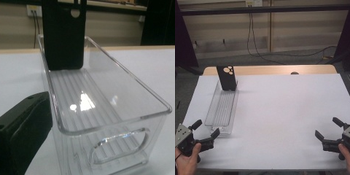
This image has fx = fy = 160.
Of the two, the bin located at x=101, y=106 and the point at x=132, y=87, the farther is the bin located at x=101, y=106.
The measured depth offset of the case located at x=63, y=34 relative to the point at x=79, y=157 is 185 millimeters.
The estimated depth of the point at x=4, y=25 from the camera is 1331 millimeters.
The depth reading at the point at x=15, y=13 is 1316 millimeters.
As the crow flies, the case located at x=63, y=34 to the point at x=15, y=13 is 1220 millimeters.
